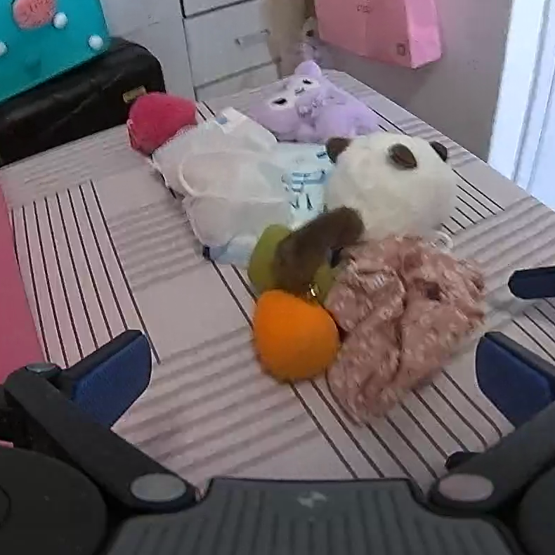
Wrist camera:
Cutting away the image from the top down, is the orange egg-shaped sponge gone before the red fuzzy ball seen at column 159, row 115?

no

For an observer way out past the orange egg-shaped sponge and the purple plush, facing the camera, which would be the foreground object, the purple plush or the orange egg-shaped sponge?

the purple plush

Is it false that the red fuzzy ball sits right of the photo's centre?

yes

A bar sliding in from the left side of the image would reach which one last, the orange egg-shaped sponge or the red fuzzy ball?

the orange egg-shaped sponge

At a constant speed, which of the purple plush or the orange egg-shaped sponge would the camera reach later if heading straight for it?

the purple plush

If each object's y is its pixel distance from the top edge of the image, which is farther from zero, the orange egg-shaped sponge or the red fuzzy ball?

the orange egg-shaped sponge

